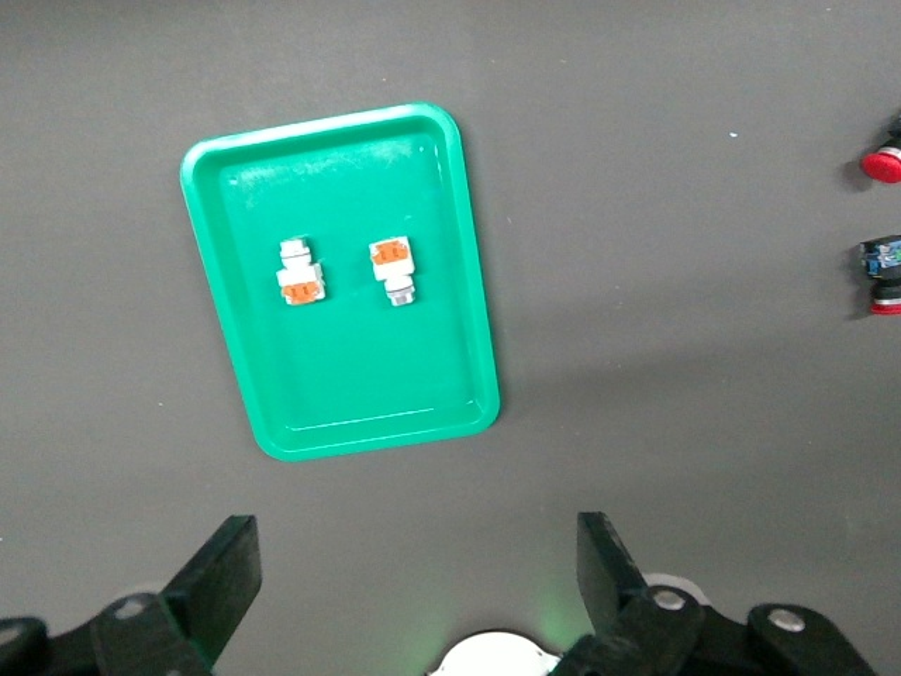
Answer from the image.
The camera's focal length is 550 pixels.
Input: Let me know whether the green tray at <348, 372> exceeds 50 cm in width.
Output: no
